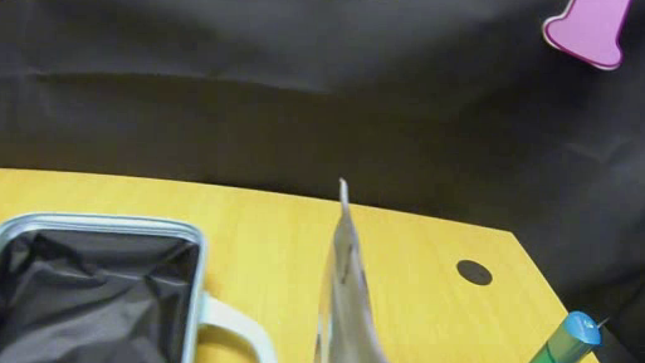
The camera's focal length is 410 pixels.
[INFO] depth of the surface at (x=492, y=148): 21.2 inches
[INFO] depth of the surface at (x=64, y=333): 10.2 inches
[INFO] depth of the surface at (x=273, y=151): 21.3 inches
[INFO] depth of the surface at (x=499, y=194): 22.8 inches
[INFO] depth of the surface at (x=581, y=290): 23.6 inches
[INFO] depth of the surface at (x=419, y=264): 19.2 inches
